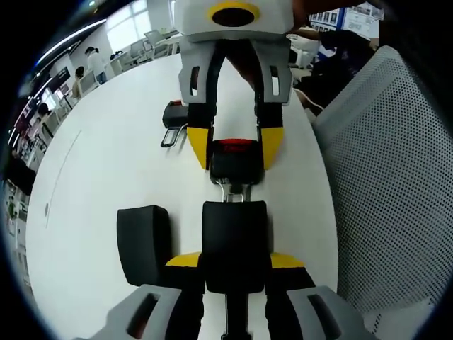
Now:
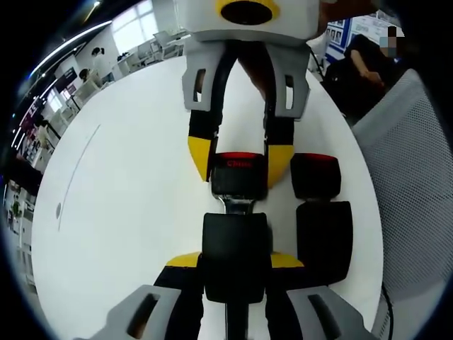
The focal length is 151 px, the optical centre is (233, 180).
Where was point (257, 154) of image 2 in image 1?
moved
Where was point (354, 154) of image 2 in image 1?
[308, 149]
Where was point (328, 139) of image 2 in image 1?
hidden
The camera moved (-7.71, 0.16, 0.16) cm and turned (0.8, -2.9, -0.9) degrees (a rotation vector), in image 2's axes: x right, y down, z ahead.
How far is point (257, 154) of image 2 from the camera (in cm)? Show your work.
In image 1: it moved, so can't triangulate
Depth ~ 14.8 cm
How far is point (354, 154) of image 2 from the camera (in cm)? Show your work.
In image 1: (308, 149)
Lens distortion: too large to triangulate
Depth ~ 17.3 cm
